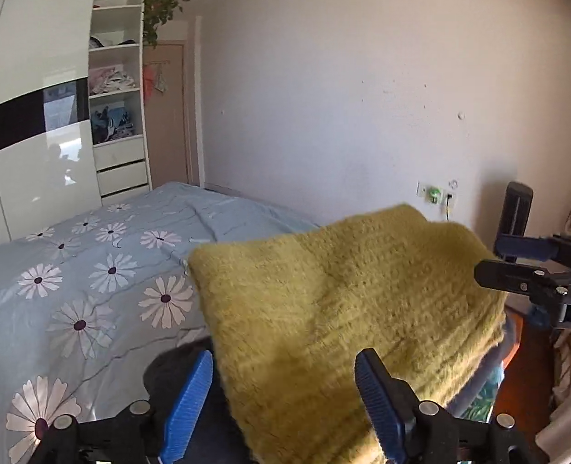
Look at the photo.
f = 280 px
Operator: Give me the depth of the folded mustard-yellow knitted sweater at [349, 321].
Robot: Roughly 18.2 cm from the viewpoint.
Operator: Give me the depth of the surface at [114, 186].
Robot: Roughly 161.6 cm from the viewpoint.
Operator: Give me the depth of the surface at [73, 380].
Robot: Roughly 34.4 cm from the viewpoint.
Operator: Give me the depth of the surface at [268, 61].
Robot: Roughly 209.8 cm from the viewpoint.
